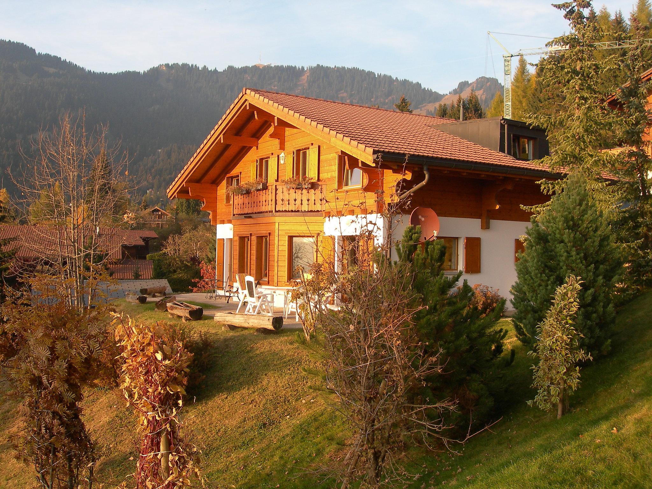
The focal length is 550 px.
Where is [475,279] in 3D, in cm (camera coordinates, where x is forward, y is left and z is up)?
(1430, -390, -92)

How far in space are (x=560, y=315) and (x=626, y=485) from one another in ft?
6.88

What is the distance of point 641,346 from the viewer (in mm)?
7625

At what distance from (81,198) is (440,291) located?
387 inches

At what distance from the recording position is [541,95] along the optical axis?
36.5m

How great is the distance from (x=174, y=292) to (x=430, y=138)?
2085 centimetres

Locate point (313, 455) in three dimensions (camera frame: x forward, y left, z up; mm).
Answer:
(6973, 155, -2678)

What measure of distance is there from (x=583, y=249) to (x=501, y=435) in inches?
111

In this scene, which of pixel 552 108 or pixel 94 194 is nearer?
pixel 94 194

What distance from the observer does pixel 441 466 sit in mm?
6297

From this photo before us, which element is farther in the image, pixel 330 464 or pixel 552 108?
pixel 552 108

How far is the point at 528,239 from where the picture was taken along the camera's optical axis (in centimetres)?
831

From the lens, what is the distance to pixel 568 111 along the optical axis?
10922 millimetres

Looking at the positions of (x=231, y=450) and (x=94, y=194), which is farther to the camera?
(x=94, y=194)

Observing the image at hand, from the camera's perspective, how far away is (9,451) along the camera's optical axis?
9.49 metres

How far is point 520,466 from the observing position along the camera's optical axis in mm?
5277

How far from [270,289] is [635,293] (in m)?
9.50

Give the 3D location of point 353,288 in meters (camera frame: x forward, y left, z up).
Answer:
(4.77, -0.24, -0.39)

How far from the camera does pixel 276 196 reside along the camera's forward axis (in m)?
16.1

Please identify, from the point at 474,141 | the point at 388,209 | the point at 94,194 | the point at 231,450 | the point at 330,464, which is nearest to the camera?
the point at 388,209

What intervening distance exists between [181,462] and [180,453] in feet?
0.25

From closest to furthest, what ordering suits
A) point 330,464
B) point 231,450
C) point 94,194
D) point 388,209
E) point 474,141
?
point 388,209
point 330,464
point 231,450
point 94,194
point 474,141

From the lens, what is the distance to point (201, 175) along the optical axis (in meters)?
20.9
